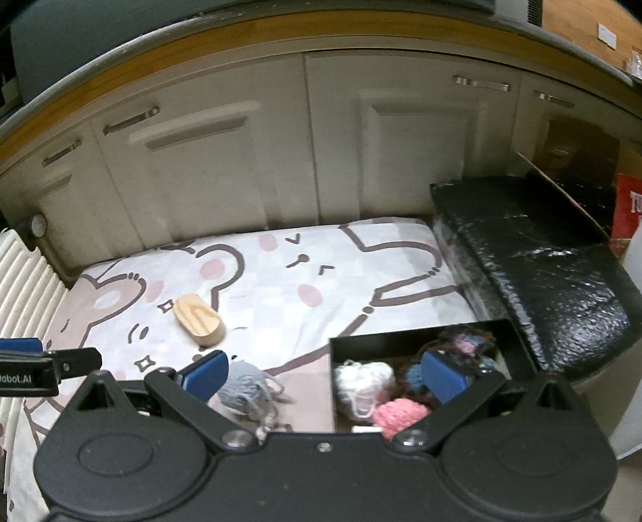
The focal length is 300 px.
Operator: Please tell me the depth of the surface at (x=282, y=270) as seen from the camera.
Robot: 17.5 inches
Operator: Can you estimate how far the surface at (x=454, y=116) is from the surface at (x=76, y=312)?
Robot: 29.2 inches
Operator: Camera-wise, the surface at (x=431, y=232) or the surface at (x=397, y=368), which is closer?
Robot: the surface at (x=397, y=368)
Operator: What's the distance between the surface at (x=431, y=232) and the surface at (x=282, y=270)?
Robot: 10.2 inches
